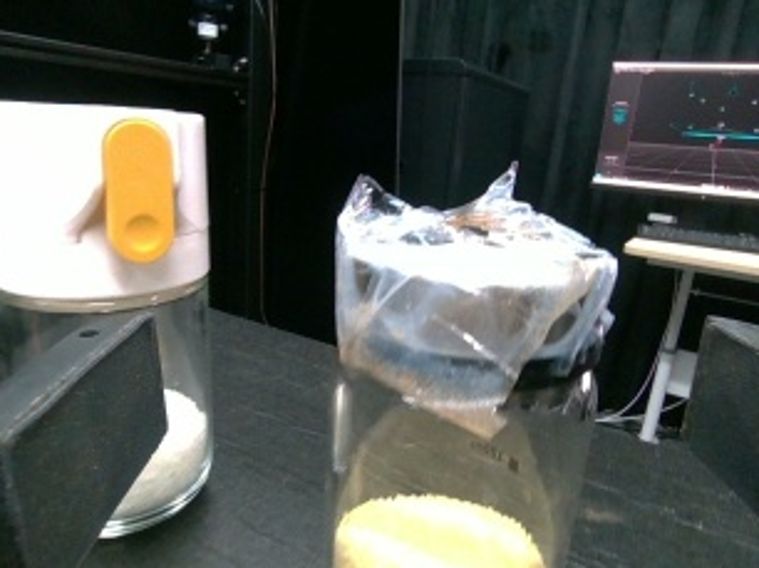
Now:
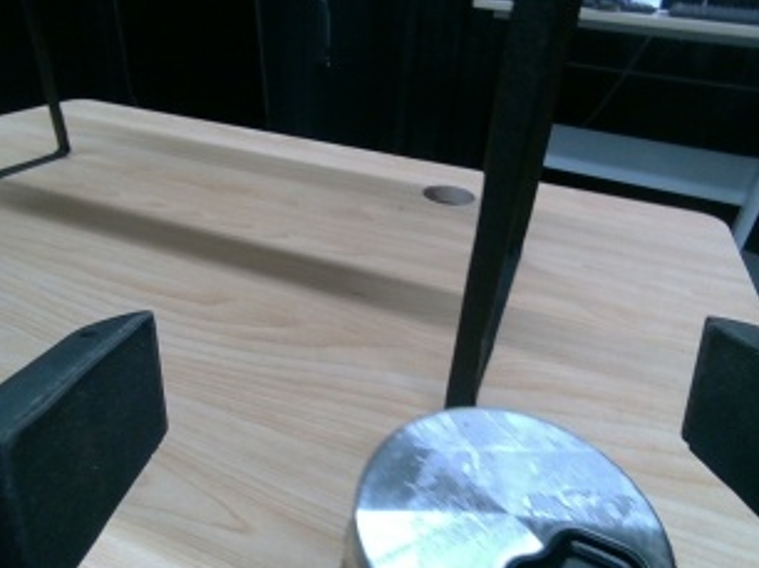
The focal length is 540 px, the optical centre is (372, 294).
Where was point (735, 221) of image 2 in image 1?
out of view
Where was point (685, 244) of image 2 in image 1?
out of view
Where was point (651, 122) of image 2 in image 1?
out of view
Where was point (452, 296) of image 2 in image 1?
out of view
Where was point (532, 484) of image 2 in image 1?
out of view
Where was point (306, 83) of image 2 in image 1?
hidden
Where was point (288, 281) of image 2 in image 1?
out of view
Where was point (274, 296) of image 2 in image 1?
out of view
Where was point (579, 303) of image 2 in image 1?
out of view
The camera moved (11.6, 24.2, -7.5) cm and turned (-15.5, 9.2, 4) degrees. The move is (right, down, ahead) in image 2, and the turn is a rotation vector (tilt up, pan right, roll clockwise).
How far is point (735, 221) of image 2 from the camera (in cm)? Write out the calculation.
In image 1: out of view, so can't triangulate
Depth ≈ 164.7 cm
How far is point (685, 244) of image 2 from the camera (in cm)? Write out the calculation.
In image 1: out of view, so can't triangulate
Depth ≈ 44.1 cm
